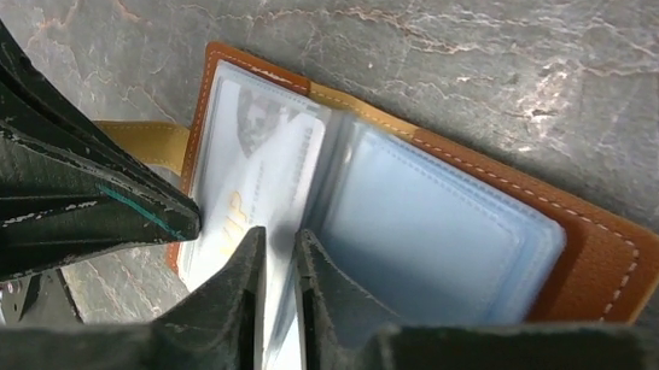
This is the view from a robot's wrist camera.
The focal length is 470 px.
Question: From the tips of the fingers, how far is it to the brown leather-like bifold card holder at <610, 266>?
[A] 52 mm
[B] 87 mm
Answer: B

